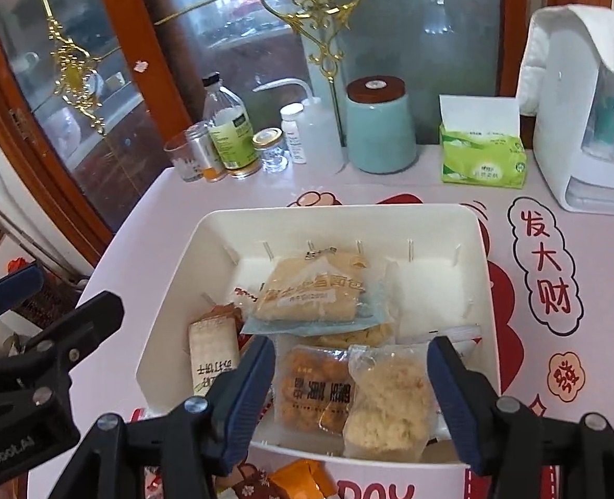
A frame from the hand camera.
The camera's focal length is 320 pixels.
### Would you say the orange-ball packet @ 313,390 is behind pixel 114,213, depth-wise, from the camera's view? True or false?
false

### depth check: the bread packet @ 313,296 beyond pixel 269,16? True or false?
false

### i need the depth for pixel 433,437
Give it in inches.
7.8 inches

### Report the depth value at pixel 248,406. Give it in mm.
84 millimetres

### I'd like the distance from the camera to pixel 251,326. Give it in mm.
316 millimetres

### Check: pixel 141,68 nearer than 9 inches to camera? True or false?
false

